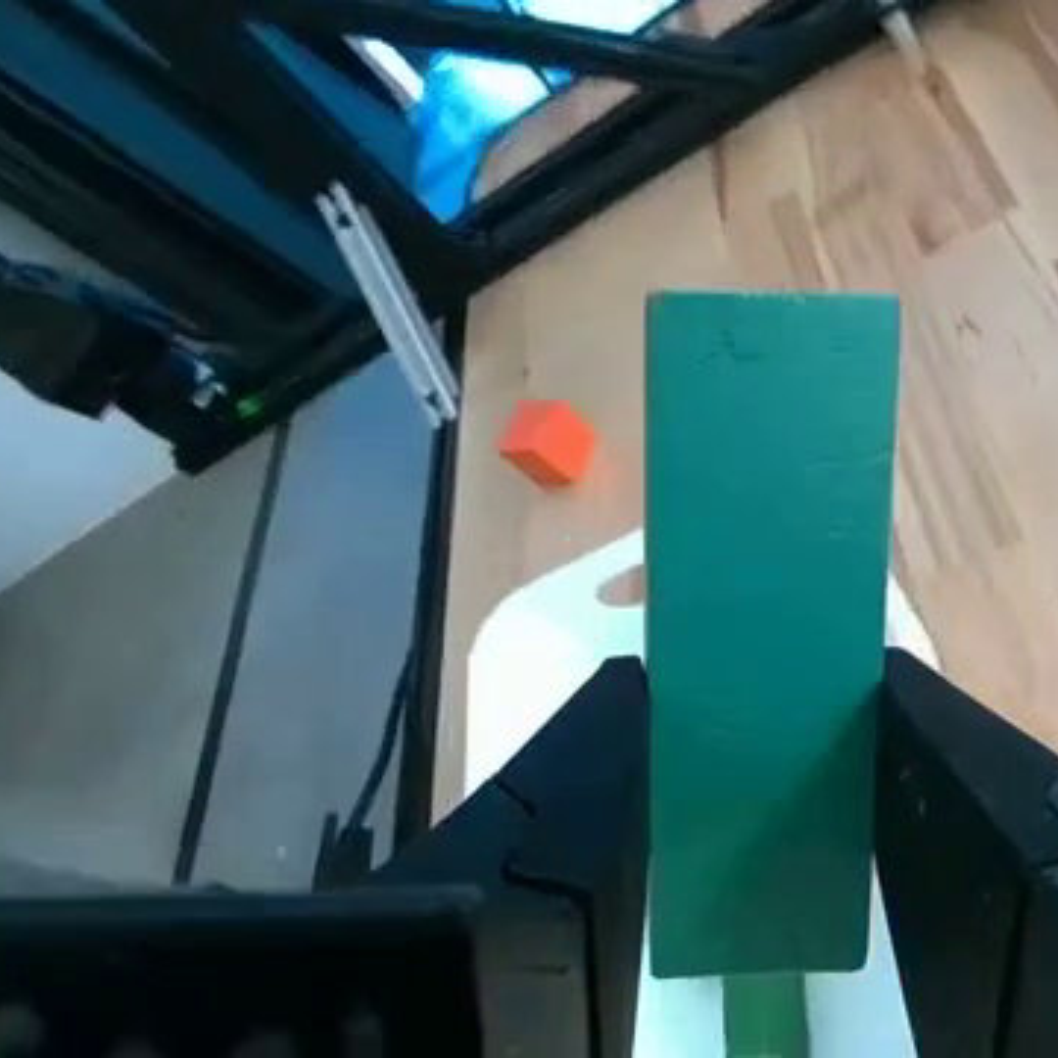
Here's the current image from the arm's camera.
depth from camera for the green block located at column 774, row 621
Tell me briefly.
The green block located at column 774, row 621 appears at a camera distance of 96 mm.
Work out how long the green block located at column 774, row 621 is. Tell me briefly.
Tip to tip, the green block located at column 774, row 621 measures about 70 mm.
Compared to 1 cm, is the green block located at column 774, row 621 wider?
yes
